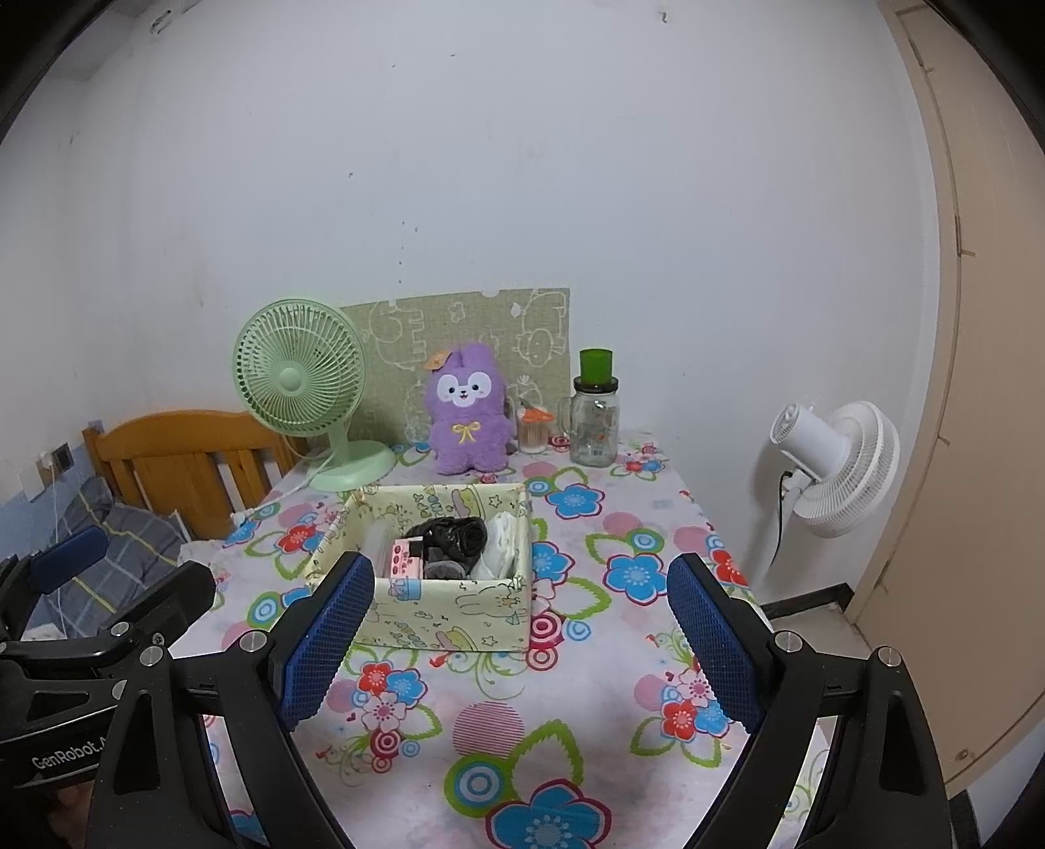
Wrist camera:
Q1. If the camera image is displayed rotated a half-turn, which side, left or right, would the purple plush toy located at <473, 428> be on relative to the green fan located at <299, 366>?
A1. left

Q2. Which side of the green fan located at <299, 366>, left or right as the camera sees it, would you poke so that it slides closer to the purple plush toy located at <473, 428>?
A2. left

